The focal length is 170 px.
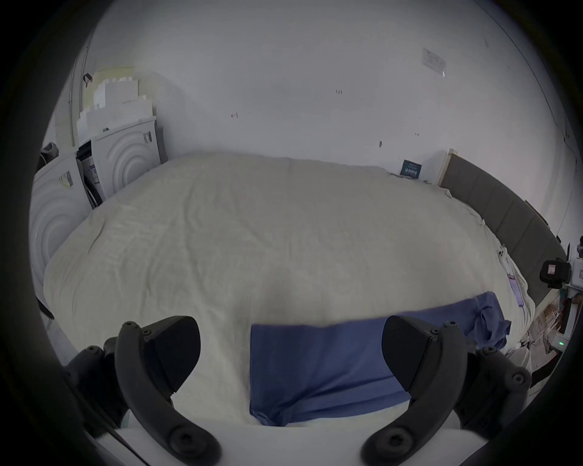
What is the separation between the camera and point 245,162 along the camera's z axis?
0.838m

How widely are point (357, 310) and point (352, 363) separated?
0.325ft

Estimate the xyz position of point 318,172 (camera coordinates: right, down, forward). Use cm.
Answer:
(12.7, -29.4, 79.3)

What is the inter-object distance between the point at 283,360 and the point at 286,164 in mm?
842

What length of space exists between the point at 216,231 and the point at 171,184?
434mm

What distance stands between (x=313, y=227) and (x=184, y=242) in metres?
0.326

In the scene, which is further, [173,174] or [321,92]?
[321,92]

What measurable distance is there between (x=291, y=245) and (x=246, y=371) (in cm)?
26.9

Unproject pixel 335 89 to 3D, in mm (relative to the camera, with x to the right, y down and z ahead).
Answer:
(263, -861, 774)

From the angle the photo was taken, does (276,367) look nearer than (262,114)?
Yes

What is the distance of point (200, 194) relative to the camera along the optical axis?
0.530 metres

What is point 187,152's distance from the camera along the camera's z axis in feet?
3.431

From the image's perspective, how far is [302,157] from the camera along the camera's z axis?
3.497 ft

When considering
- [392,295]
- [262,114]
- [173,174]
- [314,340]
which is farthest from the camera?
[262,114]

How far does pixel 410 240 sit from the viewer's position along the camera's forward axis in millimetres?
439

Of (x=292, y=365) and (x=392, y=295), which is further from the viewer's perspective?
(x=392, y=295)

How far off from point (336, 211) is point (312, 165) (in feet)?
1.602

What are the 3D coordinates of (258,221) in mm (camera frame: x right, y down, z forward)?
(-87, -30, 442)

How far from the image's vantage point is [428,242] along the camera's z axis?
43.7cm

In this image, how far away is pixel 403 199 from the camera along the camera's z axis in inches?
25.73

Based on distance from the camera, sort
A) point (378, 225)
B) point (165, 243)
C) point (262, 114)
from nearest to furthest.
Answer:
point (165, 243) < point (378, 225) < point (262, 114)

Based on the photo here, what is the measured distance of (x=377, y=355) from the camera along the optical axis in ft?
0.686

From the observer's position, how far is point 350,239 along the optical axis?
1.377 feet
